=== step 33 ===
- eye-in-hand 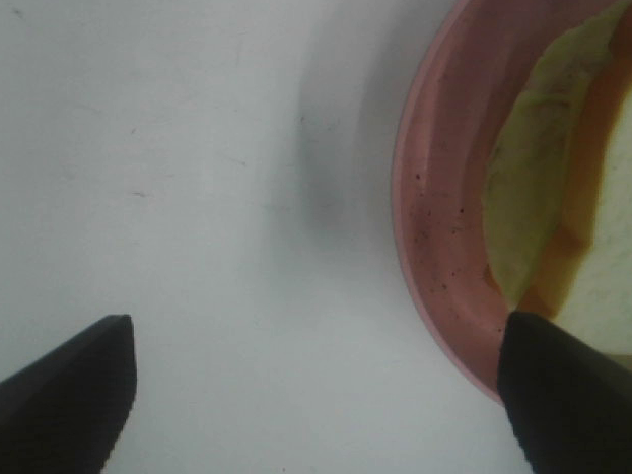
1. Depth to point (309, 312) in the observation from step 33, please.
8.9 inches
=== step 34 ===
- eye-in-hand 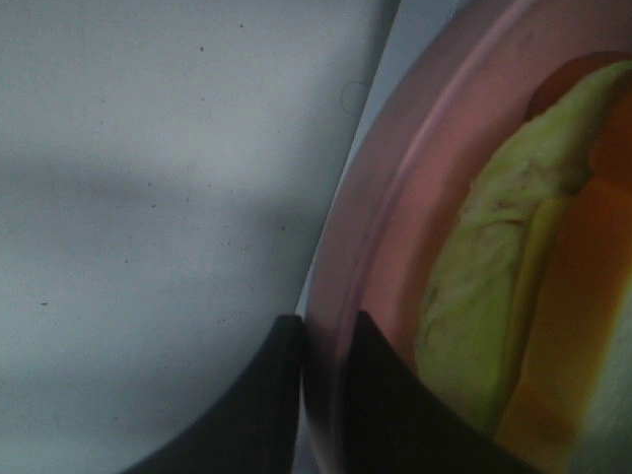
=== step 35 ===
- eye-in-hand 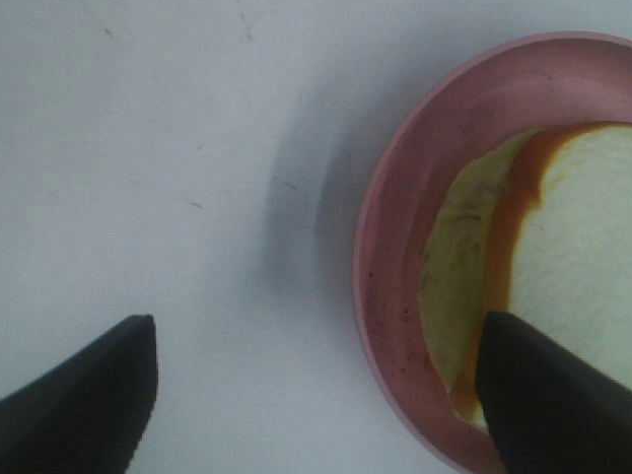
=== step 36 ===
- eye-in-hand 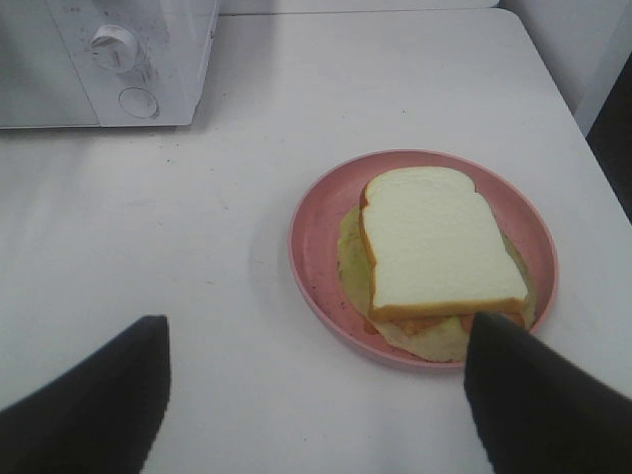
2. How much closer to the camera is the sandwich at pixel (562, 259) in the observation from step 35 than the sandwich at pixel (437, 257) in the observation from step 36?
6.2 inches
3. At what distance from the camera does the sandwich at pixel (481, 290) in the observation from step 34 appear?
5.9 inches
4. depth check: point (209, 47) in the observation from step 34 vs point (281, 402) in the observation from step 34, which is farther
Point (209, 47) in the observation from step 34
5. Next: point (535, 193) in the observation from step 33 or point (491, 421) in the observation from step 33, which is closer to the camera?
Point (535, 193) in the observation from step 33
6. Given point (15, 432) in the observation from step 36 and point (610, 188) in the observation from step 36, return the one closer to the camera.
Point (15, 432) in the observation from step 36
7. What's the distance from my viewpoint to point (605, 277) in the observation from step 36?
16.4 inches
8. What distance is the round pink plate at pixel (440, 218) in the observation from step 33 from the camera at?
8.3 inches
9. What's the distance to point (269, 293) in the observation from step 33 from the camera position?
8.8 inches
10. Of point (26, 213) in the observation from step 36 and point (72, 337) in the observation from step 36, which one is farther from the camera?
Point (26, 213) in the observation from step 36
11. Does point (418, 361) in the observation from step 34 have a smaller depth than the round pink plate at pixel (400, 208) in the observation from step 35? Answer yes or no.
Yes
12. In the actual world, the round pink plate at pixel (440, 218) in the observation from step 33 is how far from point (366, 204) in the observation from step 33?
1.2 inches
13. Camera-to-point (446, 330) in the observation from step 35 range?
9.3 inches
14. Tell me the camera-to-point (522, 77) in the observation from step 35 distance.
9.4 inches
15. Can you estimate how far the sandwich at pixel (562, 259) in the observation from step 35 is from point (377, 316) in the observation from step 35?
3.4 inches
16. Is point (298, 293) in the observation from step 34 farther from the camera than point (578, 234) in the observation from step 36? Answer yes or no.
No
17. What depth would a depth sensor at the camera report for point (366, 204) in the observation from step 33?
8.4 inches
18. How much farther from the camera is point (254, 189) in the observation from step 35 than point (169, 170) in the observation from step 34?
2.5 inches
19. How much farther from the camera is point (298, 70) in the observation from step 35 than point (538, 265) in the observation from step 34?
3.6 inches
